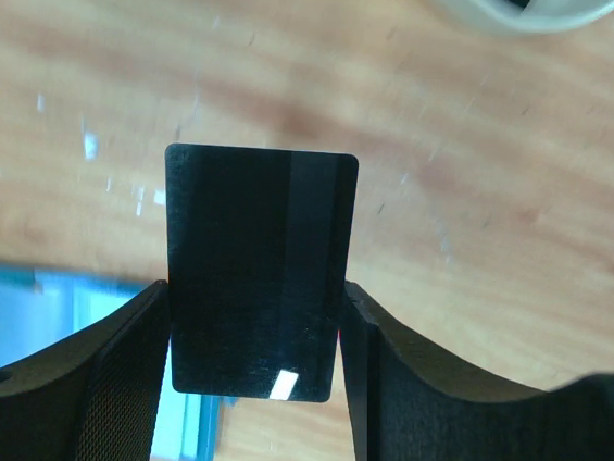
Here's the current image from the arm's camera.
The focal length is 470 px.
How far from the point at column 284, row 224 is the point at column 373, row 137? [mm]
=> 101 mm.
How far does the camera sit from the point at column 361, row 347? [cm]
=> 10.9 cm.
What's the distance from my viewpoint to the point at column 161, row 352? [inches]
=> 4.9 in.
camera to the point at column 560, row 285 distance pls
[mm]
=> 245 mm.
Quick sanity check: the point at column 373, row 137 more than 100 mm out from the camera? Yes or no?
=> Yes.
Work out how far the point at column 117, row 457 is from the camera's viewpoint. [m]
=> 0.091 m.
